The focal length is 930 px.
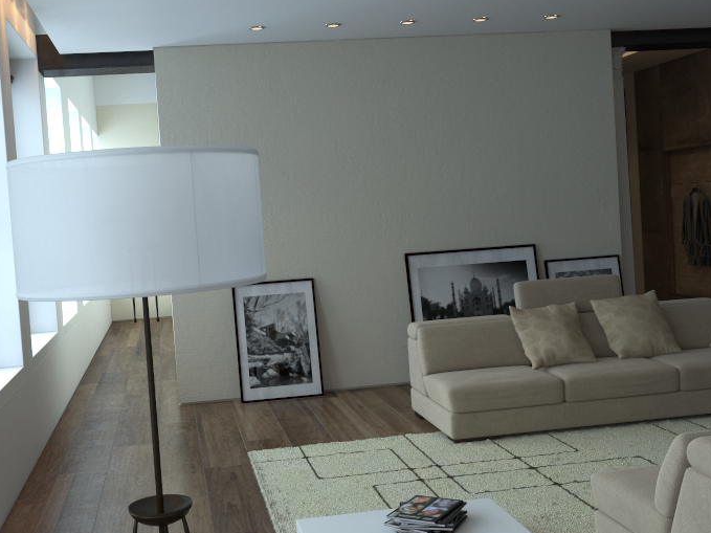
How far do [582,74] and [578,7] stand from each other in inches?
42.9

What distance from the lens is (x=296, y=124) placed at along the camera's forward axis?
7853mm

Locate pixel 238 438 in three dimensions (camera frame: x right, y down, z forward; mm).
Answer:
(-823, 1203, 6483)

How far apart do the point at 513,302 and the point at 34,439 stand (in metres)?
4.19

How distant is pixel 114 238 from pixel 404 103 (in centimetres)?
602

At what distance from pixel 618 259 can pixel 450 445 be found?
331 cm

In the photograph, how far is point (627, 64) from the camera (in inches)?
426

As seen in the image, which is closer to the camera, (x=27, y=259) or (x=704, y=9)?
(x=27, y=259)

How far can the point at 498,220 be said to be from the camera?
8.25m

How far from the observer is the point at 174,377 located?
9.17 meters

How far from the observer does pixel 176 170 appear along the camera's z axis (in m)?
2.29

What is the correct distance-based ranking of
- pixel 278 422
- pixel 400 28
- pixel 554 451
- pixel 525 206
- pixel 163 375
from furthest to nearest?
pixel 163 375, pixel 525 206, pixel 400 28, pixel 278 422, pixel 554 451

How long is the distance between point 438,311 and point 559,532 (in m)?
3.88

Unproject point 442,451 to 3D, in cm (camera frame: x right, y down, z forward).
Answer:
(53, 114, 577)

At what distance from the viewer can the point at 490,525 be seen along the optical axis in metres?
3.94

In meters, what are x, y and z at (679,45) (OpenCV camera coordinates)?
(3.06, -2.10, 9.00)

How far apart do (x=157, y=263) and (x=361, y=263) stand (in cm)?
577

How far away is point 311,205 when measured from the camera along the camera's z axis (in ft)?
25.9

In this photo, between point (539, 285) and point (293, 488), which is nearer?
point (293, 488)

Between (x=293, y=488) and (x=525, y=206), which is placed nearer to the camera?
(x=293, y=488)

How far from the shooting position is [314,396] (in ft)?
25.6

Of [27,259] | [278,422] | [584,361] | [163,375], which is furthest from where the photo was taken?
[163,375]

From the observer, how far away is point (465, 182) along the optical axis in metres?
8.18
